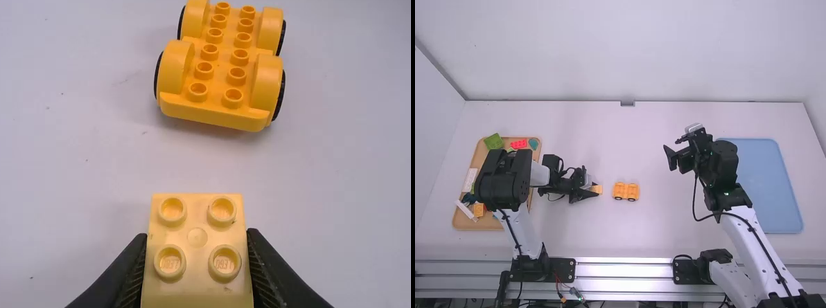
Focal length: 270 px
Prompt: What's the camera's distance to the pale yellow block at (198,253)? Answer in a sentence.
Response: The depth of the pale yellow block at (198,253) is 8.4 centimeters.

